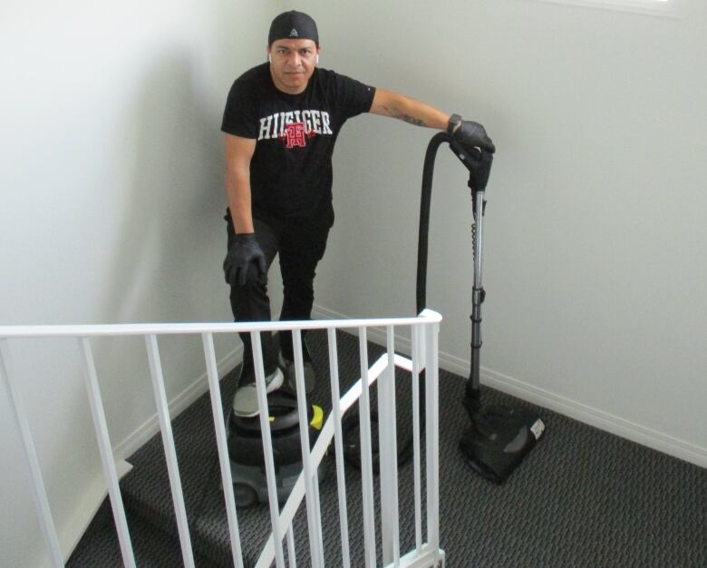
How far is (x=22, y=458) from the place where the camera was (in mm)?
2227

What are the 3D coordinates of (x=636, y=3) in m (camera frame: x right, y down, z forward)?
(0.77, -0.77, 2.05)

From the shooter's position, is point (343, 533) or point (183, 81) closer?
point (343, 533)

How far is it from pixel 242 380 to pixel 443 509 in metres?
0.80

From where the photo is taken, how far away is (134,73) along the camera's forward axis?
2209mm

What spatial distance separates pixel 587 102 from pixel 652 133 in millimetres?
206

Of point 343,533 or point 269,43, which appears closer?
point 343,533

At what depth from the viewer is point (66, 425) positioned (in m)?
2.37

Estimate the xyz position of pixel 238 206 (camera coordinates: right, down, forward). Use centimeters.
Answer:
(-36, -24, 236)

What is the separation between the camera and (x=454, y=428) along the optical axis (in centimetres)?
277

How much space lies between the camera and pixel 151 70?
2264 mm

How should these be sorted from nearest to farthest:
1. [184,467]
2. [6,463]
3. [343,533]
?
1. [343,533]
2. [6,463]
3. [184,467]

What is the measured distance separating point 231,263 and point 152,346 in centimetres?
104

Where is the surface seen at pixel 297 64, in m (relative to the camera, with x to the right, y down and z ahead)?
(-0.16, -0.65, 2.21)

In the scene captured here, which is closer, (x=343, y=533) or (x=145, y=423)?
(x=343, y=533)

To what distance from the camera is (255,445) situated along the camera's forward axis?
2410mm

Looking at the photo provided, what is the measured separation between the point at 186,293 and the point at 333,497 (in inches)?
34.8

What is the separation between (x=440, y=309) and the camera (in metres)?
2.92

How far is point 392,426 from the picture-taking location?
1873 mm

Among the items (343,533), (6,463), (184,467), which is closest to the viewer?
(343,533)

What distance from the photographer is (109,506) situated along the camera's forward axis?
2.58m

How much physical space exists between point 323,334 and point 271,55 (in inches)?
53.0

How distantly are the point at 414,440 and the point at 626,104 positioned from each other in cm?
115
